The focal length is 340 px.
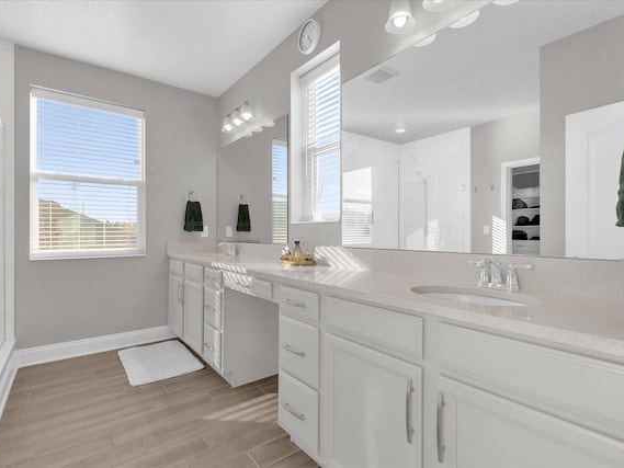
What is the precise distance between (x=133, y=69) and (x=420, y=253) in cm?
316

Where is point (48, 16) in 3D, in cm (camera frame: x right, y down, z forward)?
(-188, -155, 245)

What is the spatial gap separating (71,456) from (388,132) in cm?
236

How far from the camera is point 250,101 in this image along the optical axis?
3.24 meters

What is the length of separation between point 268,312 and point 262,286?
0.72 meters

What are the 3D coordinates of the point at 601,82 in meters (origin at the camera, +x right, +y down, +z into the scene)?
(0.99, -0.52, 1.14)

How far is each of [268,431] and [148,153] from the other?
281 centimetres

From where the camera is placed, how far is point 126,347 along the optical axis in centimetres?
327

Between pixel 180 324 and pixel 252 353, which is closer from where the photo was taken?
pixel 252 353

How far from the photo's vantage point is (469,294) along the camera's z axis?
4.71 feet

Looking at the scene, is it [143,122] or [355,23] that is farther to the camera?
[143,122]

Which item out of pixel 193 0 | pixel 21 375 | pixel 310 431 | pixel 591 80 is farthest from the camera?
pixel 21 375

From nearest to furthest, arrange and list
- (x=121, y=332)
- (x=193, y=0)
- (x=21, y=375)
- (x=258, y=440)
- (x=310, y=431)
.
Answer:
(x=310, y=431) < (x=258, y=440) < (x=193, y=0) < (x=21, y=375) < (x=121, y=332)

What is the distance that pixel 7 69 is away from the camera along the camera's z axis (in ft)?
9.08

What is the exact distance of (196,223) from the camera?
142 inches

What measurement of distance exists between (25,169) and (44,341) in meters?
1.47

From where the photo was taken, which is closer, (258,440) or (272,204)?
(258,440)

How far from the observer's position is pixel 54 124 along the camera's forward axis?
9.86 ft

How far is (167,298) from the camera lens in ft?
11.7

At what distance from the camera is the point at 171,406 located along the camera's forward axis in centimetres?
218

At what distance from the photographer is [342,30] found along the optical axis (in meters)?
2.20

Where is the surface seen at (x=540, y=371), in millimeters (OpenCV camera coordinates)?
(555, 333, 816)

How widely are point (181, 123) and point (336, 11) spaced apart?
2098 millimetres
